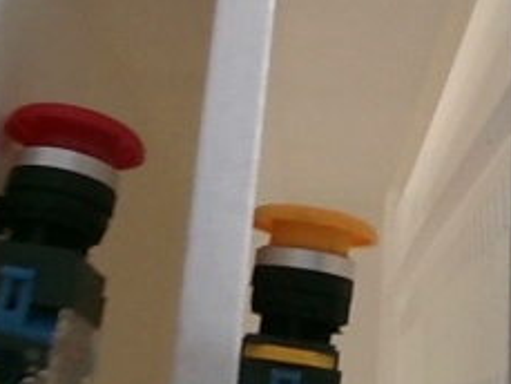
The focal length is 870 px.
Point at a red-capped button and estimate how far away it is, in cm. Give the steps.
Position in the image: (72, 128)
Endpoints: (12, 115), (144, 148)
Apparent size = √((144 - 12)² + (148 - 115)²) = 136 px
True size ≈ 3.7 cm
Depth = focal length × true size / apparent size = 870 × 3.7 / 136 = 23.7 cm
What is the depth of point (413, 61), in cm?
31.1
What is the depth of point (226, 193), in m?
0.176
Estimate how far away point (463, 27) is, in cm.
28.5
